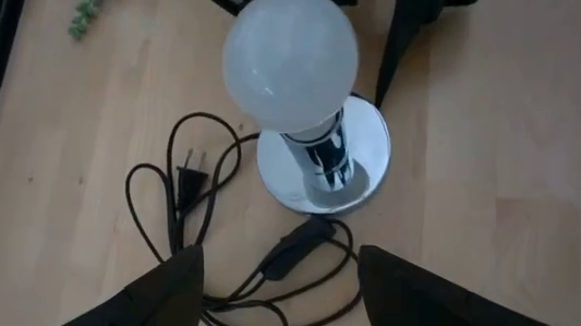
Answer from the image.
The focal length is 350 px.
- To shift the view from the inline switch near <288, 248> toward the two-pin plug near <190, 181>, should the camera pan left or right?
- Left.
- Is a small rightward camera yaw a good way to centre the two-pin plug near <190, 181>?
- No.
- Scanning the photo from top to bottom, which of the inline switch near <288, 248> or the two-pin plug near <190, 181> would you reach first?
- The two-pin plug.
